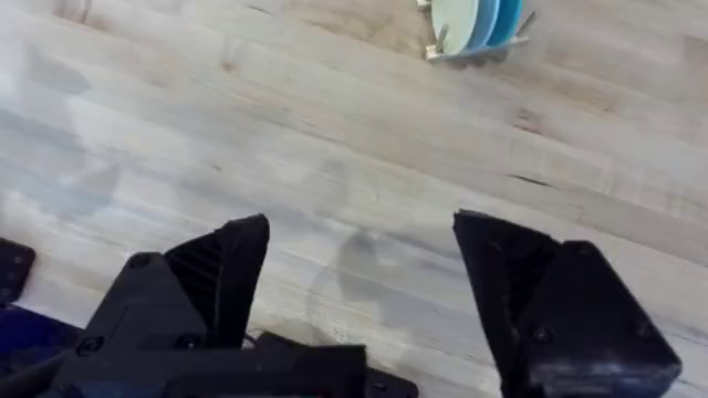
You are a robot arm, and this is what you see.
Distance from pixel <117, 35> to the cream plate at <454, 17>? A rough figure will do. Write numbers in words.
Seventeen inches.

Is pixel <24, 25> further away from the camera than the cream plate at <454, 17>? Reply YES or NO.
YES.

What distance is pixel <429, 25> from the camera at? A rough figure will do. Write numbers in words.
Twenty inches.

In this image, is pixel <376, 367> over 10 inches away from the camera? Reply YES or NO.
YES.

If I drew a straight line from pixel <573, 94> to pixel <24, 25>, how long would it be? A rough figure will do. Write numbers in words.
Twenty-eight inches.

distance from camera to pixel <117, 35>? A rough figure will do. Write numbers in words.
Twenty inches.

